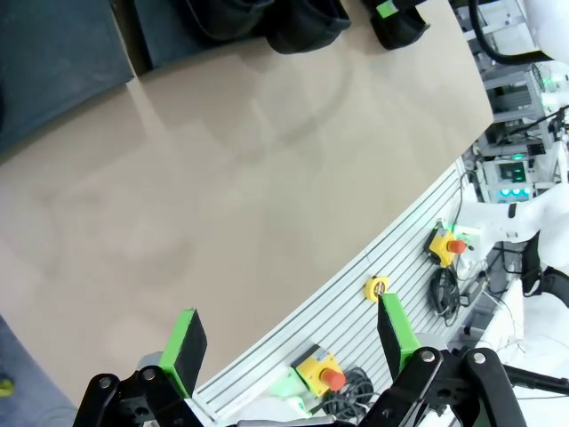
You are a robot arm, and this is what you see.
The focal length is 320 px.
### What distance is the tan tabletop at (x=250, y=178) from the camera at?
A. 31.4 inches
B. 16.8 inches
B.

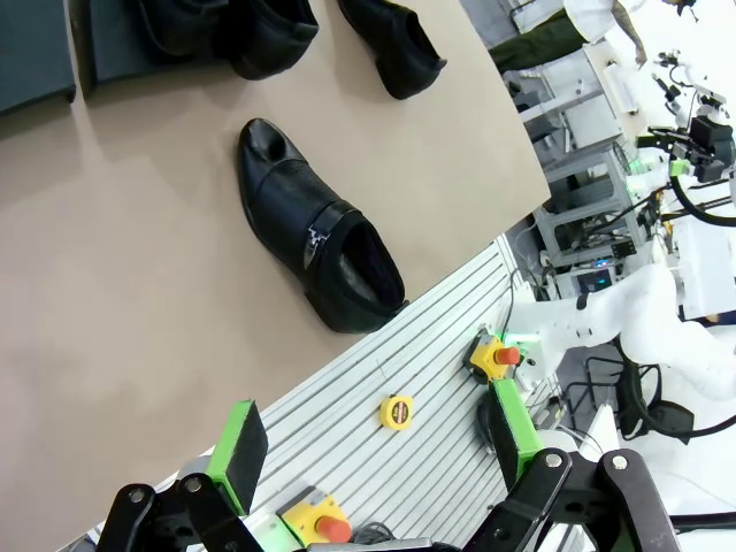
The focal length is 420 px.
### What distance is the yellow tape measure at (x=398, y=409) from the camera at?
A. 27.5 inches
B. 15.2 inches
A.

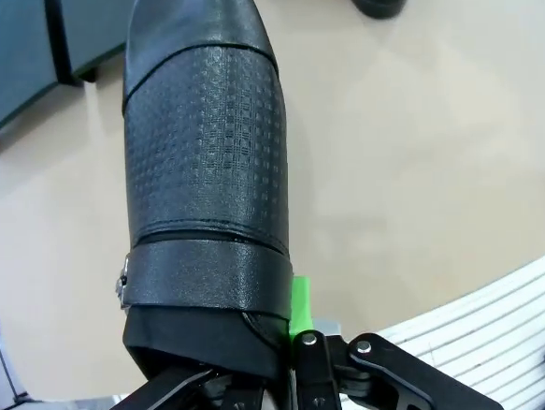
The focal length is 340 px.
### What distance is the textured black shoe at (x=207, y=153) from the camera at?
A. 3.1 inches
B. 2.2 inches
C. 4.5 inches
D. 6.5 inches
C.

